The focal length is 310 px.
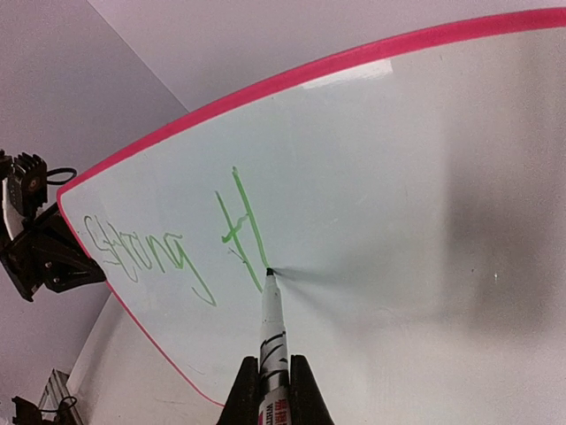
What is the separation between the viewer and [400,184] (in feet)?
0.33

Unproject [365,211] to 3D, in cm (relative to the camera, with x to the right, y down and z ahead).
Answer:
(3.4, -0.1, 11.2)

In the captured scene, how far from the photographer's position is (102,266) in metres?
0.24

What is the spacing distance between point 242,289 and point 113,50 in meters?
0.72

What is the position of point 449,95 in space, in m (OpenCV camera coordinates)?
(0.053, -0.036, 0.078)

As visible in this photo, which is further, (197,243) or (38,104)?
(38,104)

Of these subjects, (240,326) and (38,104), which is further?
(38,104)

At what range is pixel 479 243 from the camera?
0.10m

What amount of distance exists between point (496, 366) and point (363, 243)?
115 mm

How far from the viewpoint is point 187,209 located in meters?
0.15

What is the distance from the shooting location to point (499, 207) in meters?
0.09

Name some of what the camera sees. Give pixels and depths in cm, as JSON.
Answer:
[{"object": "white marker", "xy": [271, 332], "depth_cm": 10.7}, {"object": "fresh green stroke", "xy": [252, 221], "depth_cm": 13.8}, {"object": "board", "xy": [425, 221], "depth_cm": 10.4}]

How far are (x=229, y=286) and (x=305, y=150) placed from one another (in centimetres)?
9.9

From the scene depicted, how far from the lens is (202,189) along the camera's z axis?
0.14m

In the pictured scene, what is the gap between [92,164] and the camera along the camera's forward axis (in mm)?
606

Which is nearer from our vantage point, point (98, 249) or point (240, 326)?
point (240, 326)

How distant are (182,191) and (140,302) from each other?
0.498 feet

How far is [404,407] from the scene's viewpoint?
176 mm
